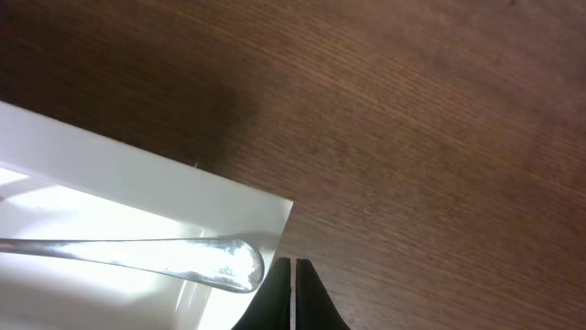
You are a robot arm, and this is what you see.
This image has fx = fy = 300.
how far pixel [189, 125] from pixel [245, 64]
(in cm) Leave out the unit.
4.2
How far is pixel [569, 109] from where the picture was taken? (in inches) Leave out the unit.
7.3
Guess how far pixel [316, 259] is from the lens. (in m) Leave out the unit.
0.165
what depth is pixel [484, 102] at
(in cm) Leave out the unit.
17.5
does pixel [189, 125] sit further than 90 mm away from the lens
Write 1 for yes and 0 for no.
1
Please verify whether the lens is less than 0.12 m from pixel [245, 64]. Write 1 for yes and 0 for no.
0
